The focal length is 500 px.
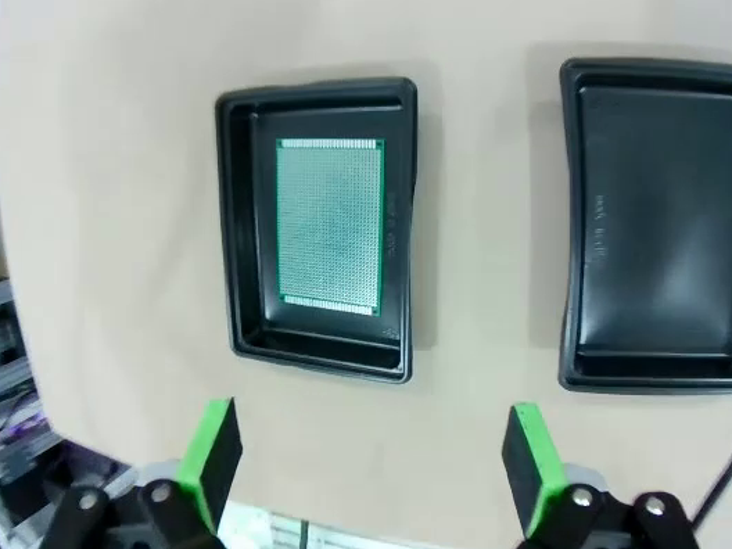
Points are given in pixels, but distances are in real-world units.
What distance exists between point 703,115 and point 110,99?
45.9 cm

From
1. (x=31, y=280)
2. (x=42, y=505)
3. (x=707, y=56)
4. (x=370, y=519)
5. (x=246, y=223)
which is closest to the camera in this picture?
(x=707, y=56)

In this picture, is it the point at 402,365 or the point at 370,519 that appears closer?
the point at 402,365

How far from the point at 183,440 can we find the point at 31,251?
0.28 metres

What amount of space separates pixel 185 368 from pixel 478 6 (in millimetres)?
376

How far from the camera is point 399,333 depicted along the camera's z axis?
310 millimetres

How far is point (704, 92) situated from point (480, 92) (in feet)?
0.46

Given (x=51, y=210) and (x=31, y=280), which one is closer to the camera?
(x=51, y=210)

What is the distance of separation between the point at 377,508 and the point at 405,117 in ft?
1.01

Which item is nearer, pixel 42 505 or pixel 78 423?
pixel 78 423

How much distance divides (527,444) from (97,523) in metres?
0.10

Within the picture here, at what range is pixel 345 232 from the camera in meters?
0.34

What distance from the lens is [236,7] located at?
32.3cm

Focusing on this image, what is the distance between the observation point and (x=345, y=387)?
36.7cm

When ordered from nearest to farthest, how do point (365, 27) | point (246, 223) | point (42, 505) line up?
point (365, 27)
point (246, 223)
point (42, 505)

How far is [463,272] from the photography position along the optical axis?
31.4 centimetres

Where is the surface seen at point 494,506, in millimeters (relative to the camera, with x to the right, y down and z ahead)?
(99, 180, 347)

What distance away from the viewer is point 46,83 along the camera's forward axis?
41.3cm

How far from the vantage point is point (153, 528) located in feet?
0.27

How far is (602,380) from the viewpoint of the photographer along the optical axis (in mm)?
267

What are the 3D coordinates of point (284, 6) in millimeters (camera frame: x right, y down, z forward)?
(-57, -188, 310)

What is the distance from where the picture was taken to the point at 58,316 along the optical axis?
0.49 meters

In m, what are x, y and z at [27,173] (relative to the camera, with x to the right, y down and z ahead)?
(-0.378, -0.112, 0.455)
